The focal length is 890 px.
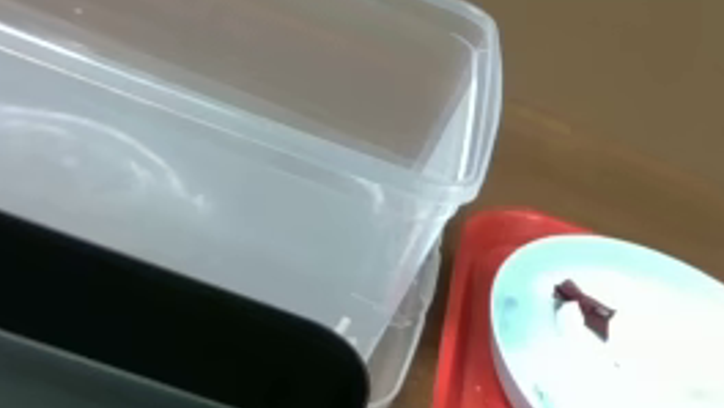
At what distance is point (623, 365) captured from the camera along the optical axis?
1.267 ft

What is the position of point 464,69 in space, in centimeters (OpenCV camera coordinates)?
(5.0, -6.4, 42.0)

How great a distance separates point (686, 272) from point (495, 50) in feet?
0.539

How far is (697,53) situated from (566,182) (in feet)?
0.456

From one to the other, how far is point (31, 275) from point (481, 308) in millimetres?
186

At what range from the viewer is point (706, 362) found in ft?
1.323

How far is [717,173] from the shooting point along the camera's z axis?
61.8cm

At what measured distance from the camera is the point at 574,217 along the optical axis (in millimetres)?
510

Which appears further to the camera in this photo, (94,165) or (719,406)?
(719,406)

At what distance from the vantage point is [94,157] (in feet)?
1.010

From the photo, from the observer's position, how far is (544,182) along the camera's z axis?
1.749 feet

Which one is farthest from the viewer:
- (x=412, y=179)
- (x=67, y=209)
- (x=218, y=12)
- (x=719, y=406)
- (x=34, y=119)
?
(x=218, y=12)

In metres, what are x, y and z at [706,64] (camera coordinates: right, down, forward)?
(0.236, -0.096, 0.580)

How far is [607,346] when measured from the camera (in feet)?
1.290

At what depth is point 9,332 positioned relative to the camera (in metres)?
0.320

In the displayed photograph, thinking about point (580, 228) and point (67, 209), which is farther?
point (580, 228)

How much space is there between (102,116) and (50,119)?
0.068 feet

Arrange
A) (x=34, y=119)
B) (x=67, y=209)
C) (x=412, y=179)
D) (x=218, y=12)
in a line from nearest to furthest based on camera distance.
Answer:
(x=412, y=179), (x=34, y=119), (x=67, y=209), (x=218, y=12)

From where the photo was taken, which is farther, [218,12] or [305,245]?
[218,12]

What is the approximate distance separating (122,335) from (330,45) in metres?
0.189

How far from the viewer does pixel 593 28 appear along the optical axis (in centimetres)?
58.0

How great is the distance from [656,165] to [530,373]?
30.5 centimetres

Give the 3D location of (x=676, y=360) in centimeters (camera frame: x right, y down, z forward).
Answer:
(14.7, 7.4, 39.9)
